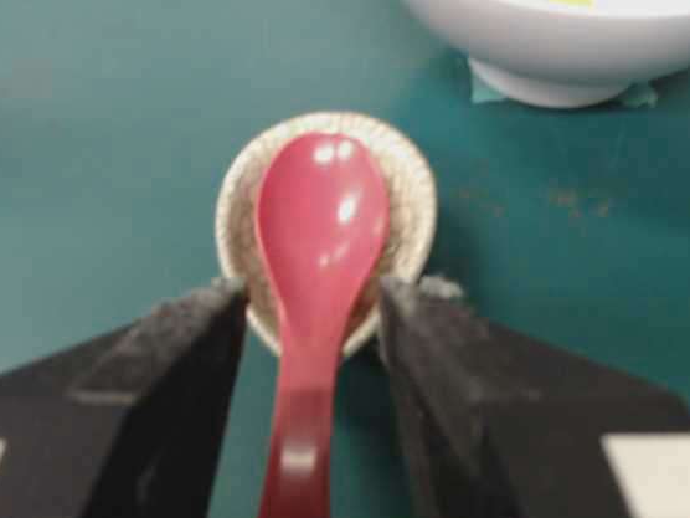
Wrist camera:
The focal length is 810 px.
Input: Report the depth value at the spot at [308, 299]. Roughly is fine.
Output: 202 millimetres
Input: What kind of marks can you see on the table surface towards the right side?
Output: There are faint reddish-brown smudges on the table there.
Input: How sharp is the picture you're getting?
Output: Rather soft and blurry.
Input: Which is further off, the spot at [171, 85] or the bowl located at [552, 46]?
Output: The spot at [171, 85]
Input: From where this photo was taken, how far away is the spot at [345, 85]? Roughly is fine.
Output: 304 millimetres
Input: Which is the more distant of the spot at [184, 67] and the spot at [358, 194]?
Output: The spot at [184, 67]
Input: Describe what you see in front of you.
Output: A shiny pinkish-red spoon lies over a small, round, cream-coloured dish on a dark teal surface, with its handle pointing down between two dark gripper fingers. Part of a white bowl is visible at the top right.
